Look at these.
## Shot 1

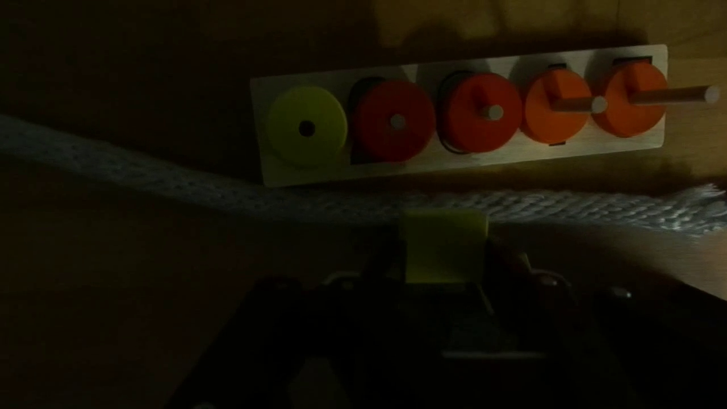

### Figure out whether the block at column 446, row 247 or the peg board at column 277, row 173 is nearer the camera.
The block.

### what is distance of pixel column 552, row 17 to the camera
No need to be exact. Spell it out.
Two hundred nineteen millimetres.

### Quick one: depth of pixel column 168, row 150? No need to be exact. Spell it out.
Two hundred eleven millimetres.

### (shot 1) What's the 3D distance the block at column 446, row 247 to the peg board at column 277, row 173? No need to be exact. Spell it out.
Ninety-four millimetres.

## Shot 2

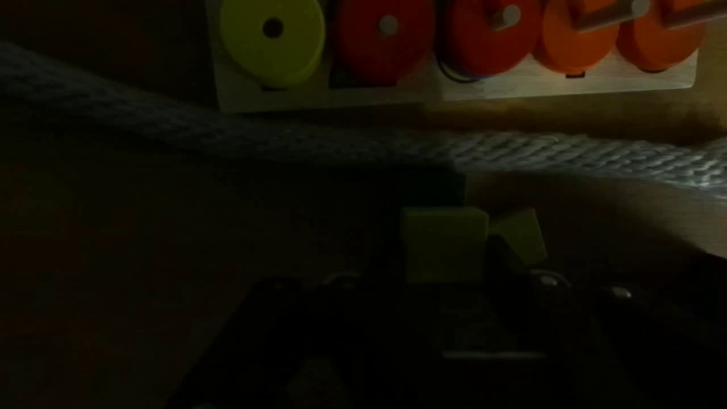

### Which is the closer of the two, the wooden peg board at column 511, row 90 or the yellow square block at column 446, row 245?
The yellow square block.

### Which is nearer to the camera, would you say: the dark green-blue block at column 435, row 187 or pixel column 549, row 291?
Pixel column 549, row 291.

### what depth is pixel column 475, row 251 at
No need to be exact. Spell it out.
One hundred fifty-eight millimetres.

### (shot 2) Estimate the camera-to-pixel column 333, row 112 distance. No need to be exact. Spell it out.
One hundred eighty-two millimetres.

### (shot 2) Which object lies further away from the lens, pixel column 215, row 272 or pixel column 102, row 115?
Pixel column 215, row 272.

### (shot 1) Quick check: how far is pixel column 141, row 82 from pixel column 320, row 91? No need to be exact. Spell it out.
Ninety-two millimetres.

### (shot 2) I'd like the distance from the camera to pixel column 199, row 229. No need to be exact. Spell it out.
One hundred eighty-six millimetres.

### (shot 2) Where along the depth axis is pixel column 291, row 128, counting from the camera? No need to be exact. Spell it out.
One hundred seventy-one millimetres.

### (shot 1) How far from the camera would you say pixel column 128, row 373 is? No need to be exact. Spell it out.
Two hundred thirty-one millimetres.

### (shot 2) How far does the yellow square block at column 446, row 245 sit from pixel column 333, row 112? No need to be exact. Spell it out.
Seventy-six millimetres.

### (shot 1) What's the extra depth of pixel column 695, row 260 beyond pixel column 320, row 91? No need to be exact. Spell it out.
Seventy-two millimetres.

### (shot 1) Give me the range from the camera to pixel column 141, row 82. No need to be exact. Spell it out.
Two hundred four millimetres.

